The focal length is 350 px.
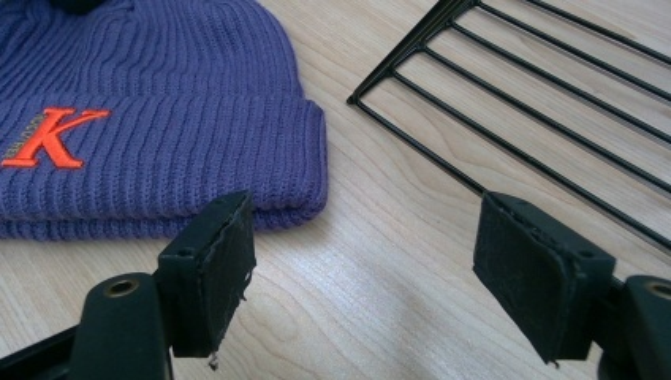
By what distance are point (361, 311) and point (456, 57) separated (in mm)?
165

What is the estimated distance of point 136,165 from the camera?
0.487 feet

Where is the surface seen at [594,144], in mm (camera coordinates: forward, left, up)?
(180, -137, 24)

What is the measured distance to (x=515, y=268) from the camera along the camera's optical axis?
81 millimetres

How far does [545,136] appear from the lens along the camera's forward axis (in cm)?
18.6

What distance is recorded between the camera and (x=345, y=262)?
15.3 centimetres

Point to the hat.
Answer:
[159,135]

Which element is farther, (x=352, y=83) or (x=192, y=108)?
(x=352, y=83)

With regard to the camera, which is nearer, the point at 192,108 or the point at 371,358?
the point at 371,358

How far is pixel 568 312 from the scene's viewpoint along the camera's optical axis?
0.07 metres

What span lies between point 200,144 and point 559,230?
0.14m

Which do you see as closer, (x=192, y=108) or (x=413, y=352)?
(x=413, y=352)

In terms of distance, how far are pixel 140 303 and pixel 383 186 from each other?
129 mm

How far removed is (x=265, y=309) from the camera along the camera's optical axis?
143 millimetres

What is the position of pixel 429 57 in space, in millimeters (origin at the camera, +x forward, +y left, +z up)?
(215, -59, 83)

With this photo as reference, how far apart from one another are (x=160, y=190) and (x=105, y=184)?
2.5 cm

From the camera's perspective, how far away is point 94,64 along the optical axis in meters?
0.18

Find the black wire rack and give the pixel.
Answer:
[554, 121]

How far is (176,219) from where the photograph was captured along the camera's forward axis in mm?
151
